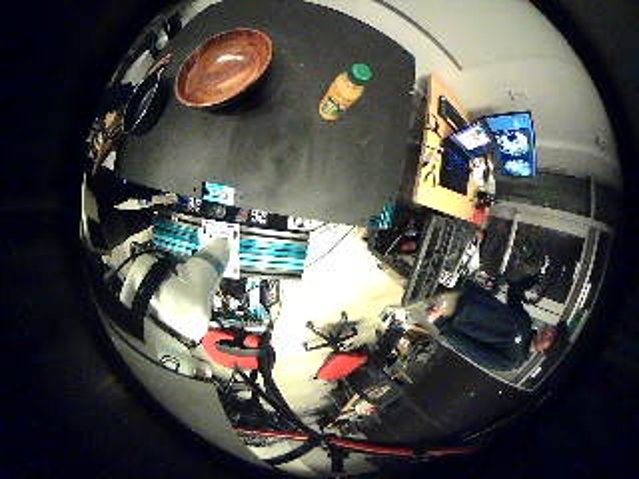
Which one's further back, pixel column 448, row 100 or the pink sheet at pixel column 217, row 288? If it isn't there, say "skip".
skip
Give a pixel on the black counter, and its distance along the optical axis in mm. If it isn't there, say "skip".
column 280, row 148, 368 mm
